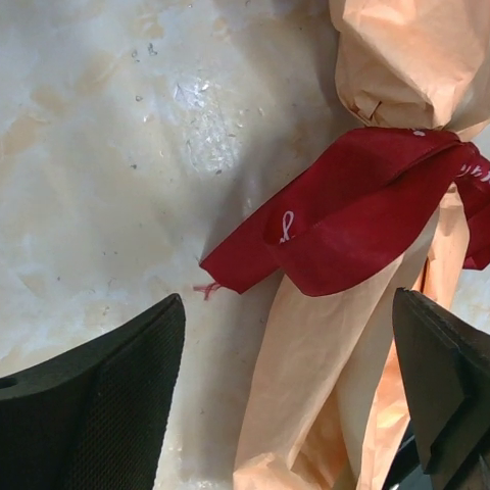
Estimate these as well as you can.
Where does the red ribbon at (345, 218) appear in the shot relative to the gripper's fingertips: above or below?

above

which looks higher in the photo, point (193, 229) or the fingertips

point (193, 229)

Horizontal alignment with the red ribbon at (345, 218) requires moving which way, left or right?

right

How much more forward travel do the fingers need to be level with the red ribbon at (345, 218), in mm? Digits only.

17

